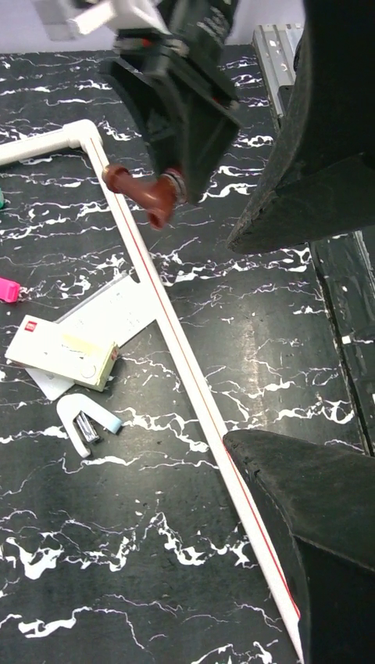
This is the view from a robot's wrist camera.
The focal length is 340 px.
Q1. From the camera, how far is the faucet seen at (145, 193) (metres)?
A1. 0.31

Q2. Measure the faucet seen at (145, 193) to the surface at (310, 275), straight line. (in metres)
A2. 0.26

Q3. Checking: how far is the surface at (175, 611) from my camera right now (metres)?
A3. 0.32

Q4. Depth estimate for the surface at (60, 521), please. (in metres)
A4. 0.34

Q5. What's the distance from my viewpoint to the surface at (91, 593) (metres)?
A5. 0.32

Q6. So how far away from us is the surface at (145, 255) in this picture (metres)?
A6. 0.45

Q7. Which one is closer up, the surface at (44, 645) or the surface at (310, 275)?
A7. surface at (44, 645)

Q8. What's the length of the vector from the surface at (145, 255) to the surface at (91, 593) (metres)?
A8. 0.38

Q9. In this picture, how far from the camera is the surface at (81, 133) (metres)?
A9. 0.52

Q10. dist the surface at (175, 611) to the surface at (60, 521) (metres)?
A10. 0.14

